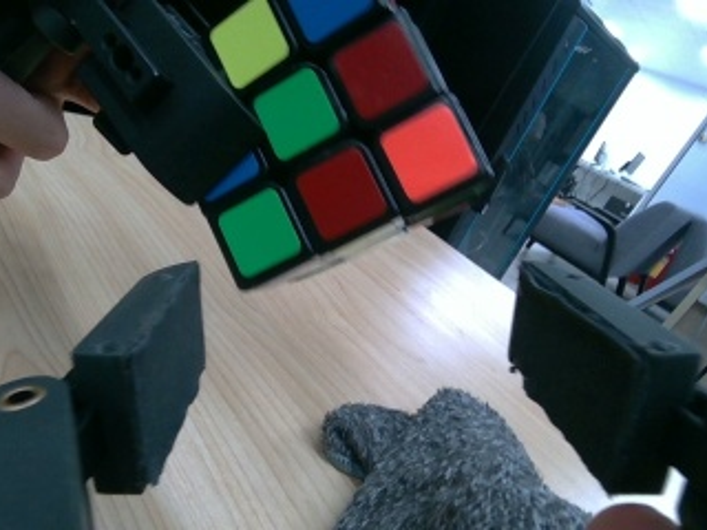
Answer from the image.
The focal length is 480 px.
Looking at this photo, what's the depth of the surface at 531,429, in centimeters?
Roughly 30.6 cm from the viewpoint.
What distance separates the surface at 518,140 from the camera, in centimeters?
Roughly 148.4 cm from the viewpoint.
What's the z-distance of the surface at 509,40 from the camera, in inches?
53.9 in or so.
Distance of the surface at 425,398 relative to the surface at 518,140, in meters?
It comes to 1.360 m.
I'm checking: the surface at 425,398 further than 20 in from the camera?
no
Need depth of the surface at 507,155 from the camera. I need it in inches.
It's about 58.5 in away.
